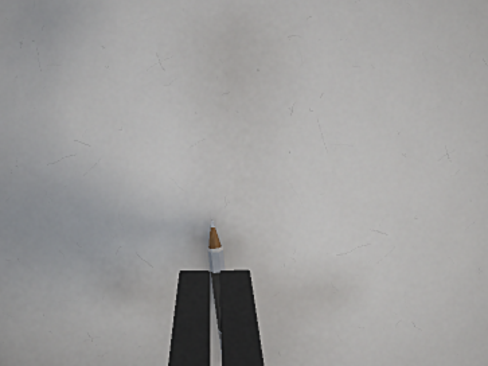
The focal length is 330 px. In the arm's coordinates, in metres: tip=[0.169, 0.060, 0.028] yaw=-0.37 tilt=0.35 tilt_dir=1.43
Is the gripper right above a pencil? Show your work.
Pencil: pixel (214, 268)
Going straight down, the gripper lands at: (220, 254)
Offset right in the image ≈ -0.003 m
Offset up in the image ≈ -0.009 m
Image right, in the arm's axes = (cos(yaw), sin(yaw)) = (cos(-0.37), sin(-0.37)) = (0.932, -0.362)
Image up, in the arm's axes = (-sin(yaw), cos(yaw)) = (0.362, 0.932)
Move = offset right × image right + offset up × image up = -0.003 × (0.932, -0.362) + (-0.009) × (0.362, 0.932) = (-0.006, -0.007) m
Goal = tip + move = (0.169, 0.060) + (-0.006, -0.007) = (0.163, 0.053) m
Distance to move = √((-0.006)² + (-0.007)²) = 0.009 m
Lined up (within 0.02 m)? 0.009 < 0.02, so yes
